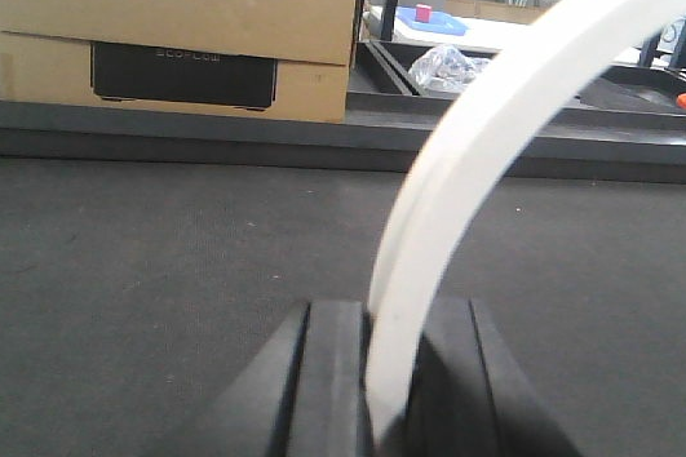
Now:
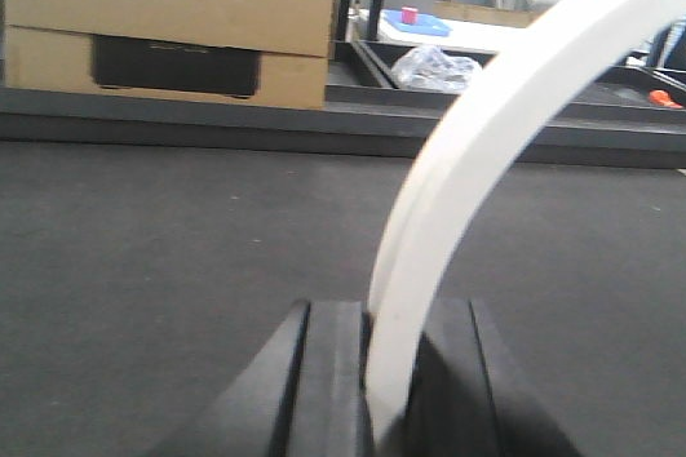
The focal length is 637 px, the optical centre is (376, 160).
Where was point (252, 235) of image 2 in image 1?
[270, 267]
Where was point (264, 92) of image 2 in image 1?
[281, 103]
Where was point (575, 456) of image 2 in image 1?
on the gripper
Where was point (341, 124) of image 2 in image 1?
[363, 138]
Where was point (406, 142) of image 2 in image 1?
hidden
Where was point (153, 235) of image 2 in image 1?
[160, 269]
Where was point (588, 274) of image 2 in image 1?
[641, 310]
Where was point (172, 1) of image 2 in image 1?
[181, 5]
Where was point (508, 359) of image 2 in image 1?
on the gripper
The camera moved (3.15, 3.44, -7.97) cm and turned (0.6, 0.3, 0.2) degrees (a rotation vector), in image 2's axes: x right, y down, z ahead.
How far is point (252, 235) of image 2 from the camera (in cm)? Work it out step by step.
Same point in image 1: (270, 267)
Lens distortion: small
Corrected for the turn = (270, 267) rotated by (-0.6, -0.3, -0.2) degrees = (267, 274)
Disparity in y = 274 − 235 = 39 px
Pixels from centre = 274 − 160 = 114 px
Depth = (focal length × move down − pixels from centre × move ahead) ÷ disparity = (637 × 3.44 − 114 × (-7.97)) ÷ 39 = (2191.28 − (-908.58)) ÷ 39 = 3099.86 ÷ 39 = 79.5 cm
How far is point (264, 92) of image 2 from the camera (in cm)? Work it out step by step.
Same point in image 1: (281, 103)
Lens distortion: small
Corrected for the turn = (281, 103) rotated by (-0.6, -0.3, -0.2) degrees = (277, 110)
Disparity in y = 110 − 92 = 18 px
Pixels from centre = 110 − 160 = -50 px
Depth = (focal length × move down − pixels from centre × move ahead) ÷ disparity = (637 × 3.44 − (-50) × (-7.97)) ÷ 18 = (2191.28 − 398.5) ÷ 18 = 1792.78 ÷ 18 = 99.6 cm
